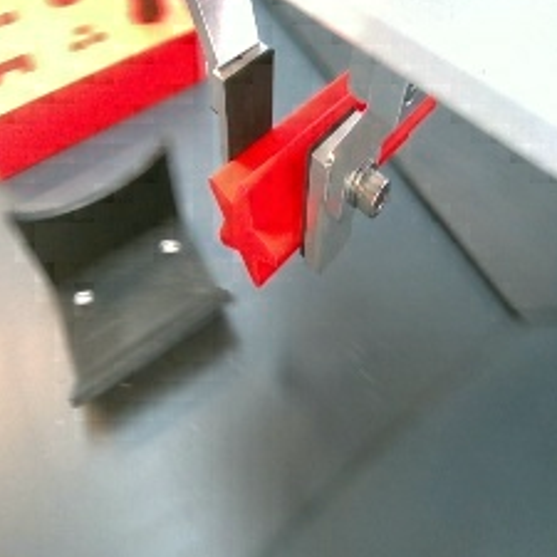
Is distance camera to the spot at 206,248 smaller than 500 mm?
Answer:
Yep.
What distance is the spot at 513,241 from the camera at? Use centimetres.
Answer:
32 cm.
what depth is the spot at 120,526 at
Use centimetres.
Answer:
25 cm.
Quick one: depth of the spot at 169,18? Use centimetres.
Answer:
40 cm.
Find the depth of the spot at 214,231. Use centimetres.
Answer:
35 cm.
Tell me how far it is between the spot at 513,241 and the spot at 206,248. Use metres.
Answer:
0.26 m.
